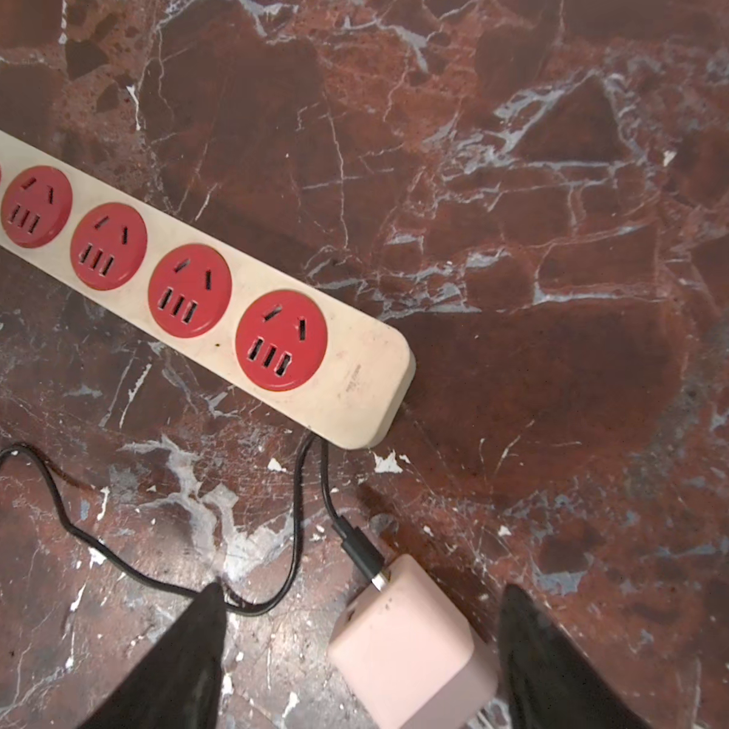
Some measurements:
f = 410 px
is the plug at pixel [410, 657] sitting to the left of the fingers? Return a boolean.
False
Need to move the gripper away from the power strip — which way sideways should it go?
right
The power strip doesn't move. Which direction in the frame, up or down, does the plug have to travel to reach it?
up
